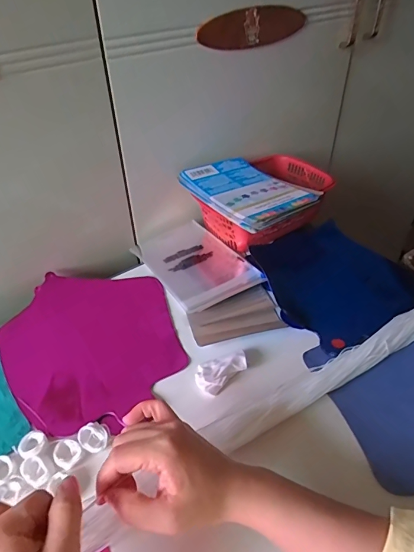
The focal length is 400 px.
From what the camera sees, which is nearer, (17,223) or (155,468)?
(155,468)

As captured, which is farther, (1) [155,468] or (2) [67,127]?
(2) [67,127]

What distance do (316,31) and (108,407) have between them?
68.2 centimetres

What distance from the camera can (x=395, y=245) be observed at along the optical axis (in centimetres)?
117.9

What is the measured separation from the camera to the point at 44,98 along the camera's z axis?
65.4cm

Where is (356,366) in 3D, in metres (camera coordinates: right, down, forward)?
(0.165, 0.100, 0.440)

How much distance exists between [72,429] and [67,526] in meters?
0.162

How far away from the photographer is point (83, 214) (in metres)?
0.724

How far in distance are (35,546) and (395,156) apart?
958mm

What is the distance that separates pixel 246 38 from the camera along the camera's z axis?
0.579m

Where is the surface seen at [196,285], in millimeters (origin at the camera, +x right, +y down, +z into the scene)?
(-21, 19, 767)

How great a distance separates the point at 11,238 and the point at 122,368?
38.5cm

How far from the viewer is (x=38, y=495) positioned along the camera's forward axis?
267 millimetres

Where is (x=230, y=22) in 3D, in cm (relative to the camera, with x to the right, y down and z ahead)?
(3.3, -35.1, 55.3)

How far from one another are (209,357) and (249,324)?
7.1 cm

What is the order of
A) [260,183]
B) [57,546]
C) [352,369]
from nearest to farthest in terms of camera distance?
1. [57,546]
2. [352,369]
3. [260,183]

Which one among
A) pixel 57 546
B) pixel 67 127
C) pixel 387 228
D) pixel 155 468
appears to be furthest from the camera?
pixel 387 228

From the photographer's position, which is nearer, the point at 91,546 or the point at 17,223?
the point at 91,546

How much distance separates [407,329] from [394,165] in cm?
58.8

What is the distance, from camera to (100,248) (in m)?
0.738

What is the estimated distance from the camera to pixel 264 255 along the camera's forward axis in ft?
1.968

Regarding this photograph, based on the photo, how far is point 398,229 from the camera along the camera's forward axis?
1.130 meters

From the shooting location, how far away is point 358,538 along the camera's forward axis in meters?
0.282
